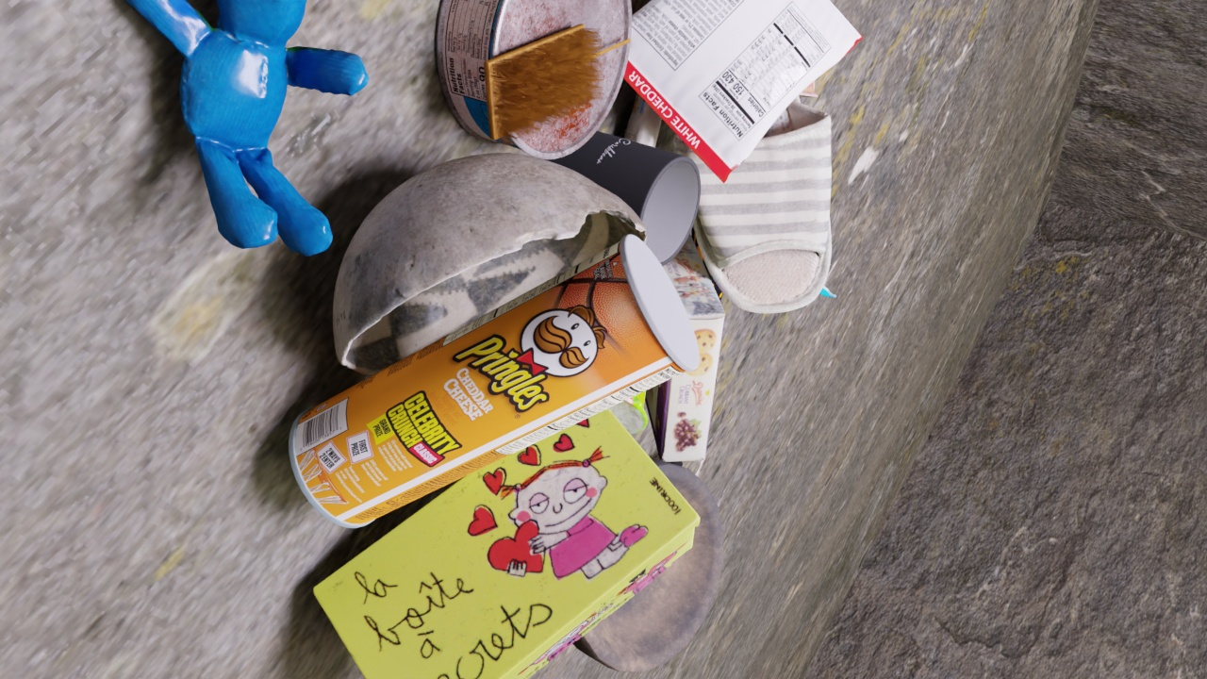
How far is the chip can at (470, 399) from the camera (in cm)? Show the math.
Edge pixels: (297, 484), (677, 293)
Actual size parallel to the image plane ≈ 22.8 cm
Size in the image = √((677 - 297)² + (484 - 293)²) = 425 px
Focal length ≈ 870 px
Distance = focal length · actual size / size in the image = 870 · 22.8 / 425 = 46.7 cm
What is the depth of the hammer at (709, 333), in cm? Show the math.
Edge pixels: (691, 239), (686, 462)
Actual size parallel to the image plane ≈ 21.9 cm
Size in the image = √((691 - 686)² + (462 - 239)²) = 223 px
Distance = focal length · actual size / size in the image = 870 · 21.9 / 223 = 85.4 cm
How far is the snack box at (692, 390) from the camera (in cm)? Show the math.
Edge pixels: (691, 238), (662, 460)
Actual size parallel to the image plane ≈ 18.8 cm
Size in the image = √((691 - 662)² + (460 - 238)²) = 224 px
Distance = focal length · actual size / size in the image = 870 · 18.8 / 224 = 73.0 cm
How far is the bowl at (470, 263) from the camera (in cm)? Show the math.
Edge pixels: (335, 354), (628, 206)
Actual size parallel to the image plane ≈ 18.2 cm
Size in the image = √((628 - 335)² + (354 - 206)²) = 328 px
Distance = focal length · actual size / size in the image = 870 · 18.2 / 328 = 48.3 cm
